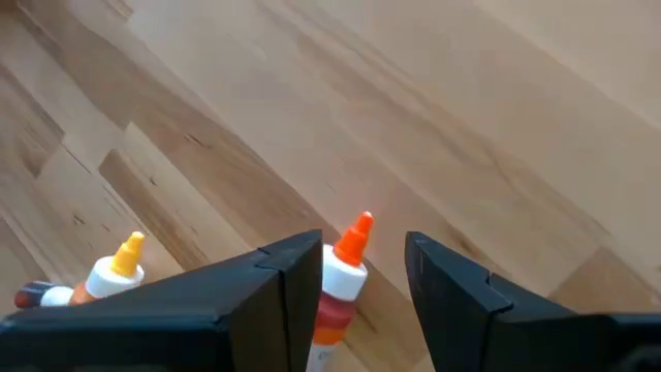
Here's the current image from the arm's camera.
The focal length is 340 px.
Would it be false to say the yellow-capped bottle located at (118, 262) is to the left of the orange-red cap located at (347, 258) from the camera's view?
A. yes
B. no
B.
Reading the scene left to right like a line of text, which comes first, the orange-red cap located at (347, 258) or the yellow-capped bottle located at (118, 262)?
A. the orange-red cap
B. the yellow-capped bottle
B.
